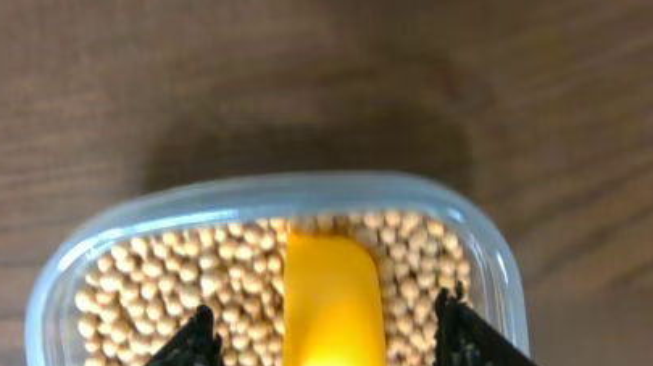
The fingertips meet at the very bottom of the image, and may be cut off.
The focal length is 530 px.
[request] In the direction the gripper is pointing, how far off is the bowl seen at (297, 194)? Use centimeters. No need to be exact. Format: JSON
[reply] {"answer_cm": 8}
